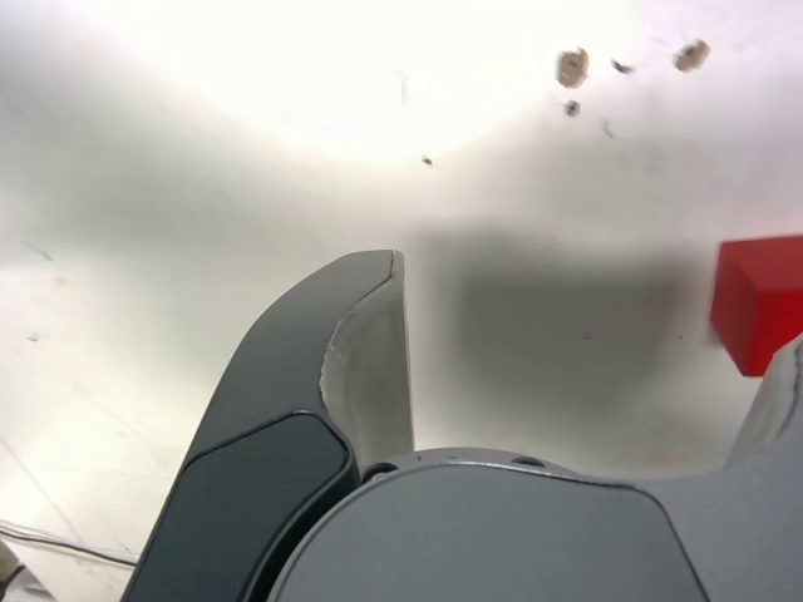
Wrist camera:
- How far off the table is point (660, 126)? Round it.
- 0 centimeters.
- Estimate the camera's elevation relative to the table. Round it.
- 21 centimeters.
